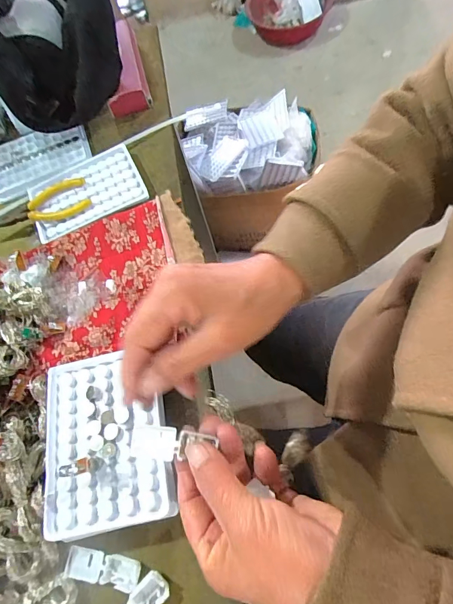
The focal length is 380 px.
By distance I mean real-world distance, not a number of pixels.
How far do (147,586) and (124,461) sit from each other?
0.084 metres

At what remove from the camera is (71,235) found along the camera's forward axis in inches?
15.67

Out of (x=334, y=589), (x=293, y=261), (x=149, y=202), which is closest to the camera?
(x=334, y=589)

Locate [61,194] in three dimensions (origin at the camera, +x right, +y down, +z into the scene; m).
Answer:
(-0.191, -0.125, 0.436)

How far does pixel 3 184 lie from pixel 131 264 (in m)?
0.224

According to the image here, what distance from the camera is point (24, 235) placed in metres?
0.444

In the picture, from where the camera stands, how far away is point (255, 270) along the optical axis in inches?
9.78

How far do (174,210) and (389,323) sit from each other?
242 mm

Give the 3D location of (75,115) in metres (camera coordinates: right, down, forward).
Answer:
(-0.187, -0.231, 0.466)

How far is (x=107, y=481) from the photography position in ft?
0.917

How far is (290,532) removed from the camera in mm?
197

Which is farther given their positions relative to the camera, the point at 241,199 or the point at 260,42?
the point at 260,42

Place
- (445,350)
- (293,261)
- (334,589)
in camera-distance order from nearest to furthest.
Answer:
(334,589), (445,350), (293,261)

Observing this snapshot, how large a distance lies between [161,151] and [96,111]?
0.106 m

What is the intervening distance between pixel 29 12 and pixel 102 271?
0.322 m

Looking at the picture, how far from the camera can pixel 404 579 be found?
0.189 metres

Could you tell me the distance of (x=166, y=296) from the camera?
0.223 meters

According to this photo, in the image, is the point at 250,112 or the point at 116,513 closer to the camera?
the point at 116,513

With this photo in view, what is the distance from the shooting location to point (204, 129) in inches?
40.23

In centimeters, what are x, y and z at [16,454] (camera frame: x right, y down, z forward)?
(-16.3, 11.8, 29.2)

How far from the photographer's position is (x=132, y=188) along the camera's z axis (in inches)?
16.86

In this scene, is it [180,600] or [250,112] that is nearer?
[180,600]

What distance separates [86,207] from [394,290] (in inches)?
13.44
